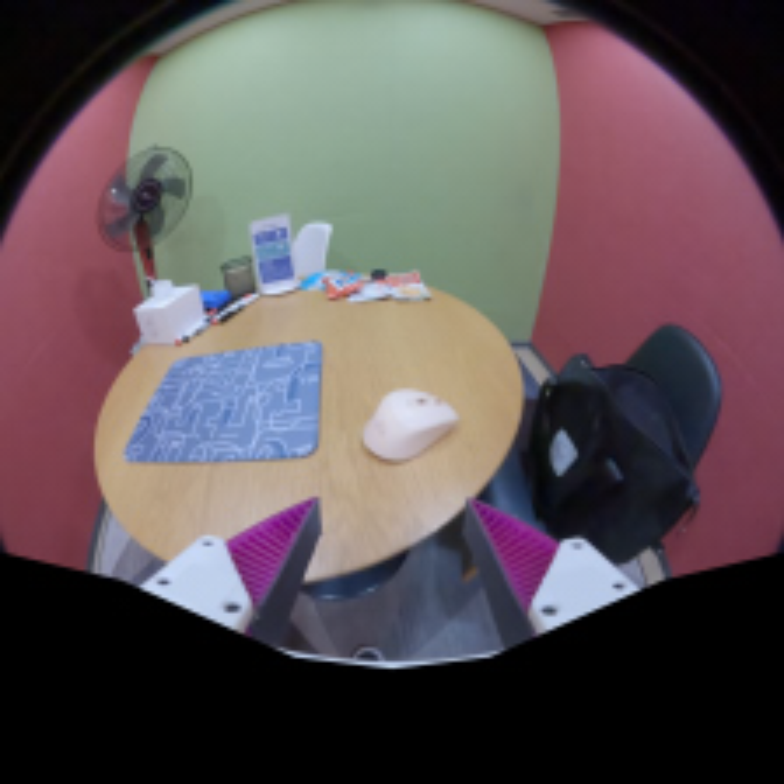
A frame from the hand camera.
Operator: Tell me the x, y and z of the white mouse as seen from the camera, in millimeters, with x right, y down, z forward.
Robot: (12, 32, 317)
